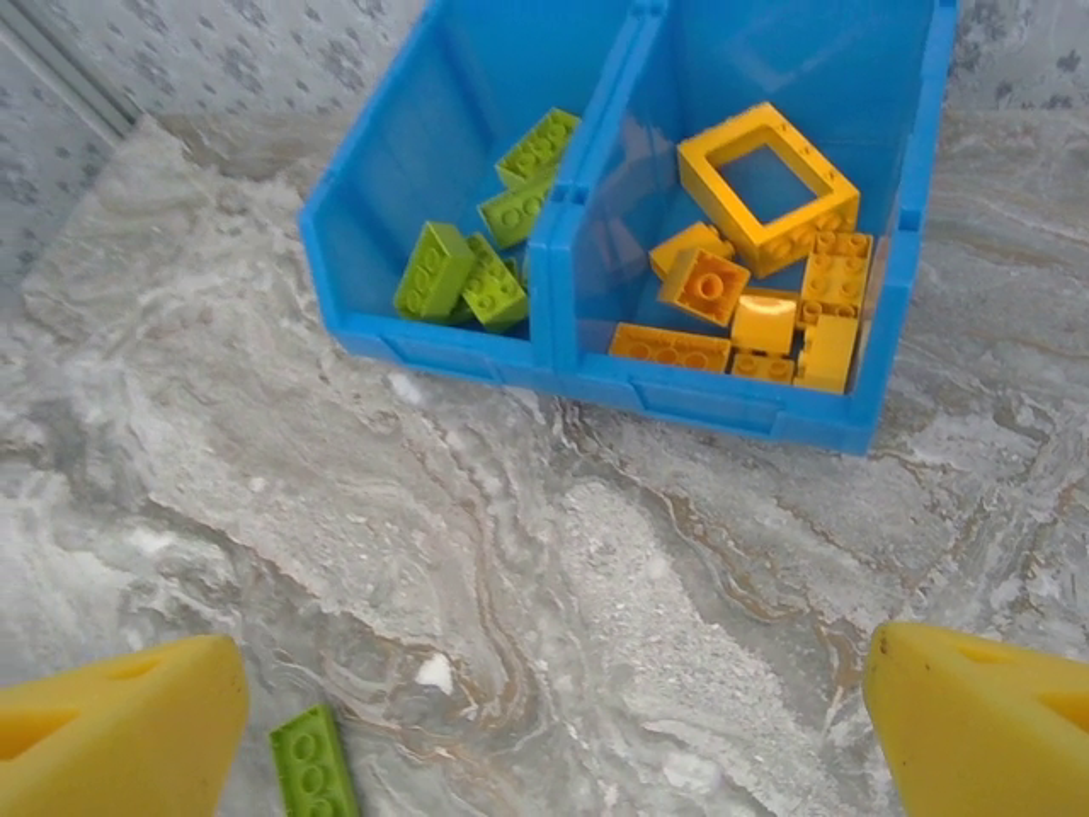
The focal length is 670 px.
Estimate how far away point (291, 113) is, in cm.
61.4
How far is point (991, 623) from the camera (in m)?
0.290
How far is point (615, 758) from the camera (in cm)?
30.5
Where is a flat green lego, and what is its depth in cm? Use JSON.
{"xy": [312, 763], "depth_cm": 33.0}
